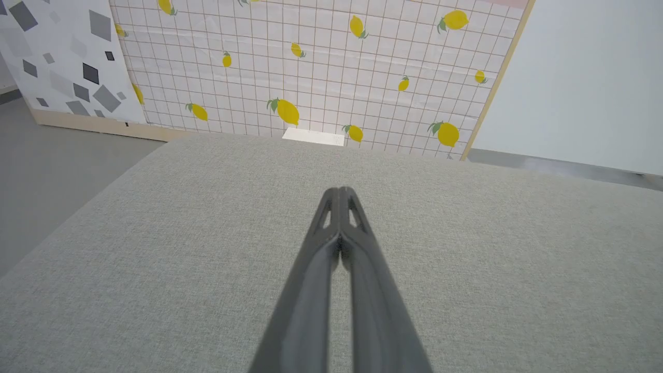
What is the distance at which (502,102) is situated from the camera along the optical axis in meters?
1.026

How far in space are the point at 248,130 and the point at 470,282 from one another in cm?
92.8

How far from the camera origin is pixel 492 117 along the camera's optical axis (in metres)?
1.065

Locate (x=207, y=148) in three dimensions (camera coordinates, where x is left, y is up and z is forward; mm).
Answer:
(198, 45, 405)

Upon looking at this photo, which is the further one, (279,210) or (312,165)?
(312,165)

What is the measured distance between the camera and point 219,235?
256 millimetres

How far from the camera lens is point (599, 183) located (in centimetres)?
43.7

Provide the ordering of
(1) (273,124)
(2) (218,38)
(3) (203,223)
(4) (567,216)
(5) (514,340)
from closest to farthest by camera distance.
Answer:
1. (5) (514,340)
2. (3) (203,223)
3. (4) (567,216)
4. (2) (218,38)
5. (1) (273,124)

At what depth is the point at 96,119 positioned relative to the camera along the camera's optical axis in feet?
3.409

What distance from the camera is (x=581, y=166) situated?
1159 millimetres

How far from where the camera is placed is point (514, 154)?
1153 millimetres

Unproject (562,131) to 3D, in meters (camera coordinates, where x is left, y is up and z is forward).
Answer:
(-1.023, 0.196, 1.073)

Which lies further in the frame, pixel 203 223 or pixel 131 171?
pixel 131 171

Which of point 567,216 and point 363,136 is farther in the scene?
point 363,136

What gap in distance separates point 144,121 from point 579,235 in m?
1.327

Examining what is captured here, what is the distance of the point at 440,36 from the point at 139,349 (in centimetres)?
92.8

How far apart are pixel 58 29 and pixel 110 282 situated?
115.2 cm

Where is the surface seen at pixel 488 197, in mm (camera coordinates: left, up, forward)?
(-222, -29, 348)

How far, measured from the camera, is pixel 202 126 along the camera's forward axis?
1003mm

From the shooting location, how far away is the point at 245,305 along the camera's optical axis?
20.1 cm

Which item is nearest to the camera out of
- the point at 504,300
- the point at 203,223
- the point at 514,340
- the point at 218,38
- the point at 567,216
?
the point at 514,340

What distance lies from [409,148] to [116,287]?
36.46 inches

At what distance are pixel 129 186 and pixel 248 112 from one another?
0.681 metres
